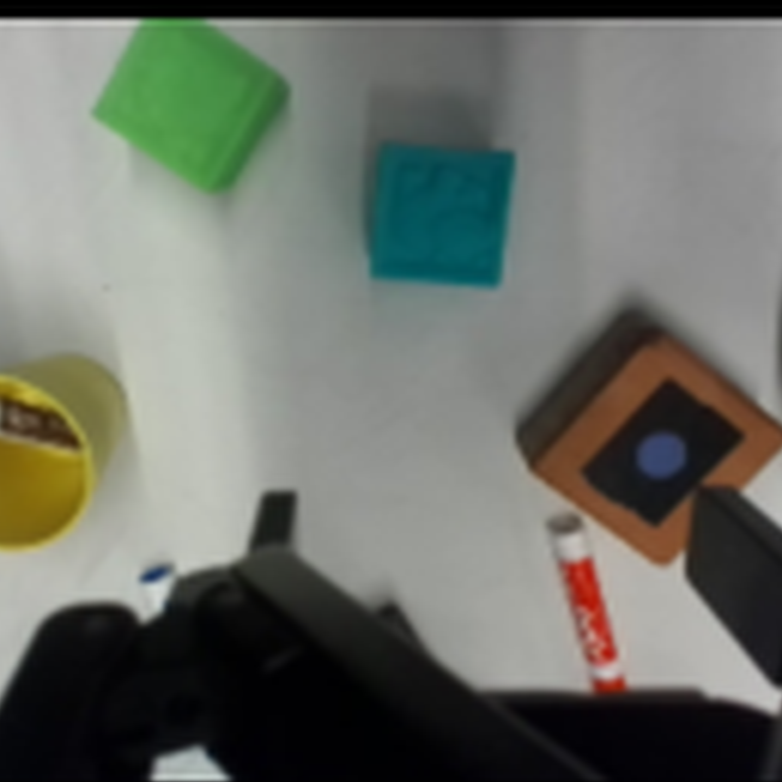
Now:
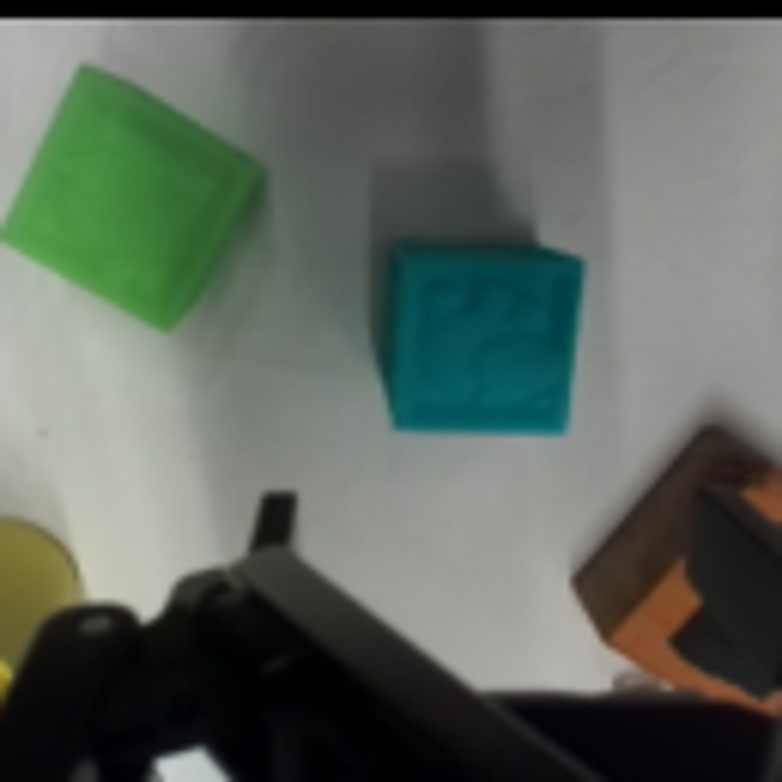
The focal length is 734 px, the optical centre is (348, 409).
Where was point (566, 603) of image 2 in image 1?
[506, 443]
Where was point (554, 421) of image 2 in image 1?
[491, 276]
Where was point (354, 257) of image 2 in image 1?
[352, 157]
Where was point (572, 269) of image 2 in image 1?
[507, 160]
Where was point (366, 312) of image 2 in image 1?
[360, 201]
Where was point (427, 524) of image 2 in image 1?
[400, 378]
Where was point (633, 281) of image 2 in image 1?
[569, 187]
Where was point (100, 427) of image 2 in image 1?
[150, 283]
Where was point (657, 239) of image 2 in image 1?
[589, 154]
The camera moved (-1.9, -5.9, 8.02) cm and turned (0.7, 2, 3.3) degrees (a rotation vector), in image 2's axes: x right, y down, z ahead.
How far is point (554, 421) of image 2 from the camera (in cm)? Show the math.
Match in image 1: (491, 276)
Lens distortion: small
Corrected for the turn = (491, 276) rotated by (-0.7, -2, -3.3) degrees = (457, 279)
Shift in y = 279 - 421 = -142 px
Pixels from centre = 279 - 409 = -130 px
Depth = (focal length × move down - pixels from centre × move ahead) / shift = (734 × (-5.9) - (-130) × 8.02) / (-142) = (-4330.6 - (-1042.6)) / (-142) = -3288 / (-142) = 23.2 cm
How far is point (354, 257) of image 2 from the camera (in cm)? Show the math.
Match in image 1: (352, 157)
Lens distortion: small
Corrected for the turn = (352, 157) rotated by (-0.7, -2, -3.3) degrees = (312, 168)
Shift in y = 168 - 257 = -89 px
Pixels from centre = 168 - 409 = -241 px
Depth = (focal length × move down - pixels from centre × move ahead) / shift = (734 × (-5.9) - (-241) × 8.02) / (-89) = (-4330.6 - (-1932.82)) / (-89) = -2397.78 / (-89) = 26.9 cm
